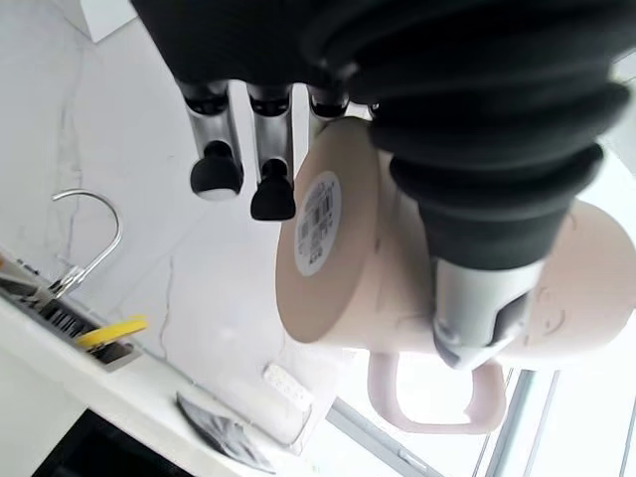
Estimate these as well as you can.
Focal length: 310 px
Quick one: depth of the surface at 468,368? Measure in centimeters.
10.5 centimeters
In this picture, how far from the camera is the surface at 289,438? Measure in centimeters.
112.5 centimeters
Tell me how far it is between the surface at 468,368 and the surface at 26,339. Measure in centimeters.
69.0 centimeters
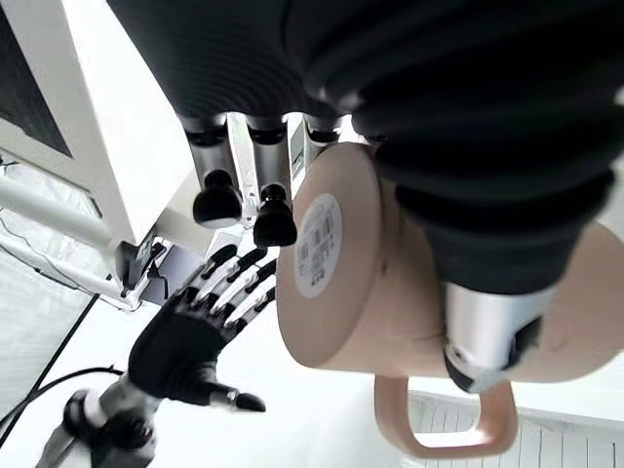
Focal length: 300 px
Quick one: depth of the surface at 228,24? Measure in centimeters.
6.2 centimeters
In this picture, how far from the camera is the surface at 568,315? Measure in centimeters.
12.0 centimeters
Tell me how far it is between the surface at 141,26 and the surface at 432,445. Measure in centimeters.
19.2 centimeters
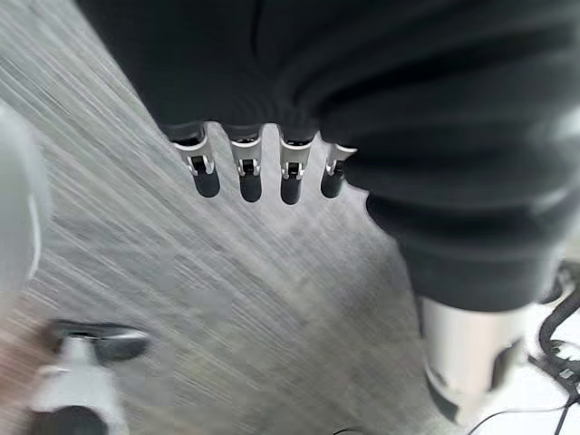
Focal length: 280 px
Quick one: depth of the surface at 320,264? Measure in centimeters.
81.4 centimeters
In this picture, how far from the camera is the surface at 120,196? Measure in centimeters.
53.8 centimeters
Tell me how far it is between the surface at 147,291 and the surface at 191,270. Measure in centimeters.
9.5 centimeters
